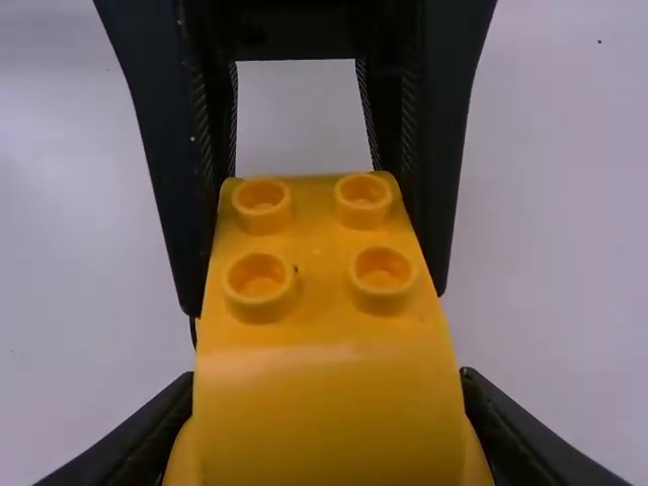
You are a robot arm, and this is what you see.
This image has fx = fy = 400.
Looking at this photo, what's the depth of the spot at (502, 418) in cm? Tell me briefly. Answer: Its depth is about 6.8 cm.
From the camera, how far is the spot at (575, 155) in cm? Tell me briefly. Answer: Close to 17.9 cm.
Does the camera see the spot at (453, 84) at a greater distance than the spot at (360, 118)? (Y/N) Answer: N.
Please tell me the depth of the spot at (625, 388) as seen from the camera. Measure in cm. Tell me briefly. Answer: Approximately 10.8 cm.
What's the straight distance from the spot at (575, 155) over to the spot at (453, 84) in cm? Tell me briefly. Answer: Around 15.3 cm.
Between the spot at (26, 300) and the spot at (514, 26), what's the distance in cm? Tell me briefly. Answer: Best guess: 32.8 cm.
Measure how much further back the spot at (514, 26) is relative to the spot at (26, 300). Measure in cm. Tell me briefly. Answer: The spot at (514, 26) sits 15.3 cm further back.
